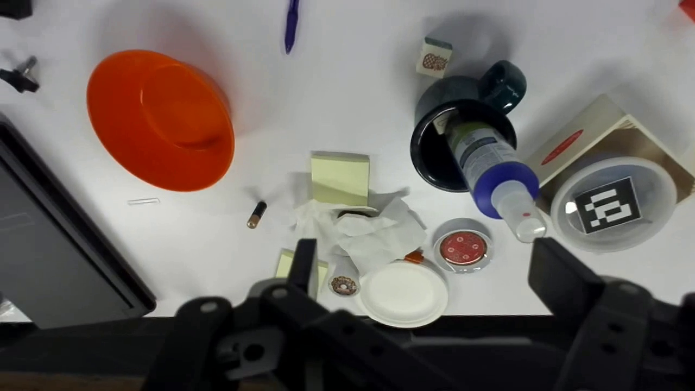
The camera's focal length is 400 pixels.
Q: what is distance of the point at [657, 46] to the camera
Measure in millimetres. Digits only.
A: 405
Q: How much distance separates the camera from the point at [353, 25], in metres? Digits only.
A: 0.435
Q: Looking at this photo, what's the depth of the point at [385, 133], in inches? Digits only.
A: 19.7
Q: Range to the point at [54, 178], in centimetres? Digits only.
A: 60.9
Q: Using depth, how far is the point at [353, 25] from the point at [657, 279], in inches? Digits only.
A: 21.8
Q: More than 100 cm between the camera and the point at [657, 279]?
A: no
